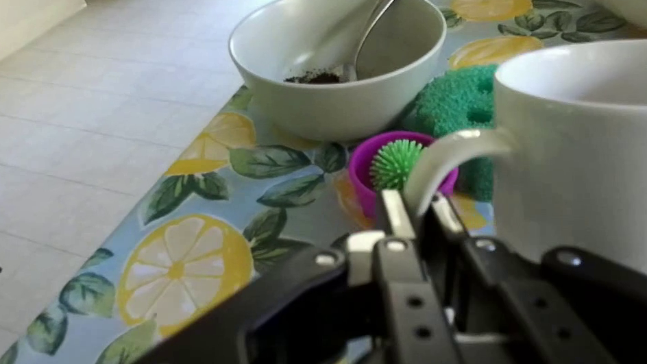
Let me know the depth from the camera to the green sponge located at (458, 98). 30.8 cm.
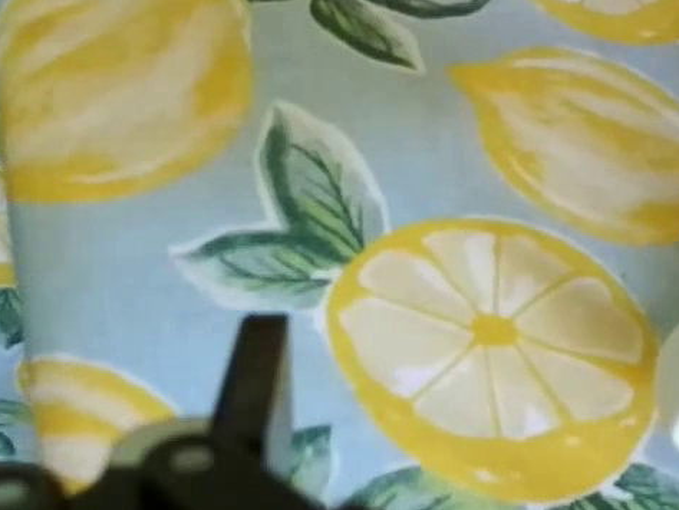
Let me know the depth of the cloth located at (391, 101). 27.6 cm.
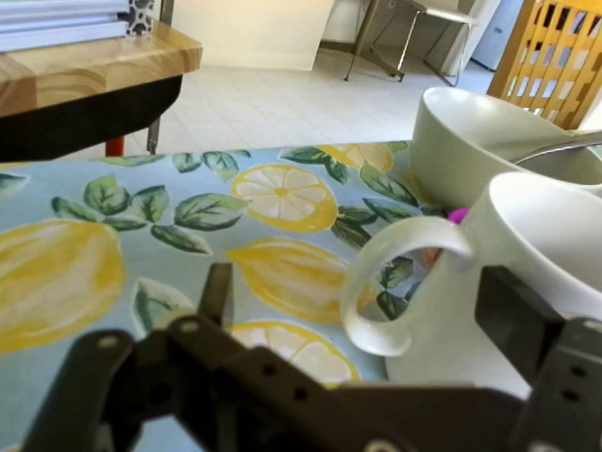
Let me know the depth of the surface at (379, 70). 341.9 cm.
